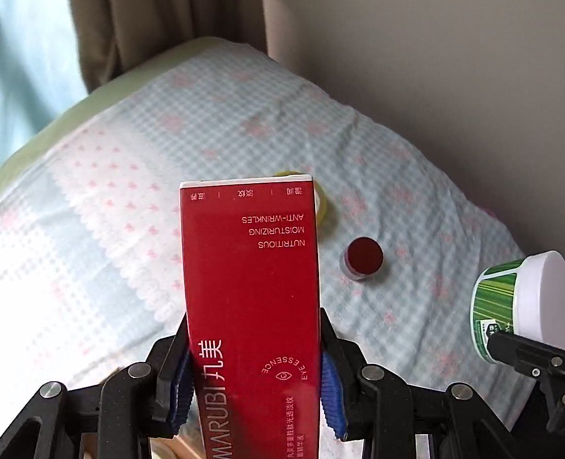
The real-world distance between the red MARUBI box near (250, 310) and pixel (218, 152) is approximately 18.5 inches.
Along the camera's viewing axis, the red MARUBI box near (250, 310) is 3.5 inches out.
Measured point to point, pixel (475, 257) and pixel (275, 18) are 29.7 inches apart.
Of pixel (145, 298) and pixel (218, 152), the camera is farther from pixel (218, 152).
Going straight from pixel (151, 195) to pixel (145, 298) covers 6.8 inches.
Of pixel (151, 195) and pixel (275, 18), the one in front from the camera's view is pixel (151, 195).
